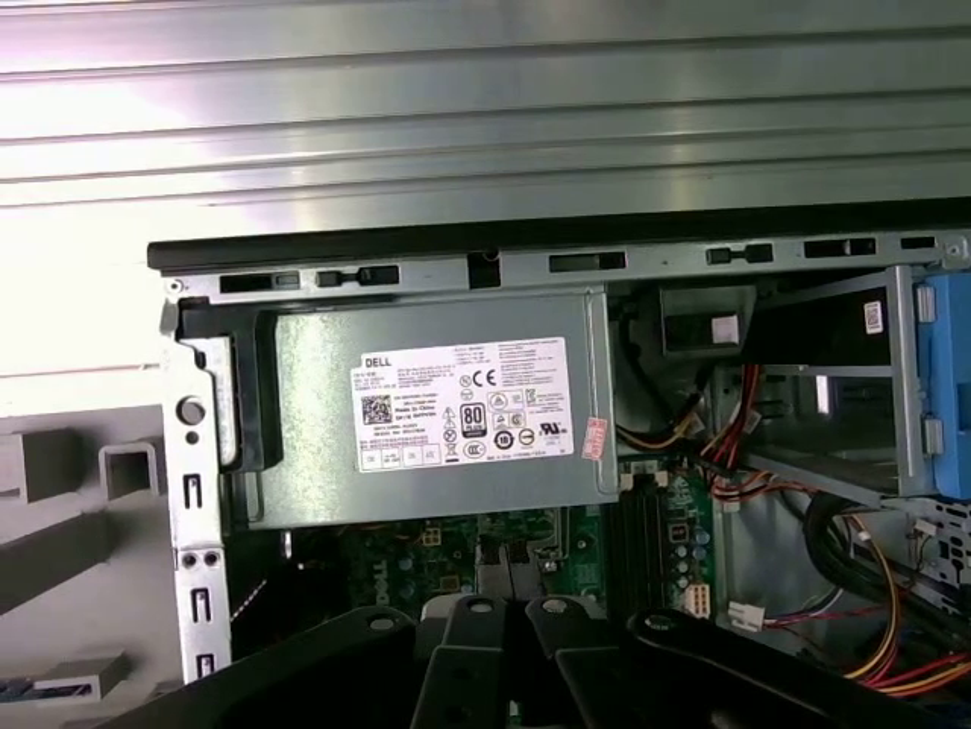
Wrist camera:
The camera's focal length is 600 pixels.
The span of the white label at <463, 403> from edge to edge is 42 mm.
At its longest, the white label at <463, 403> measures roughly 77 mm.
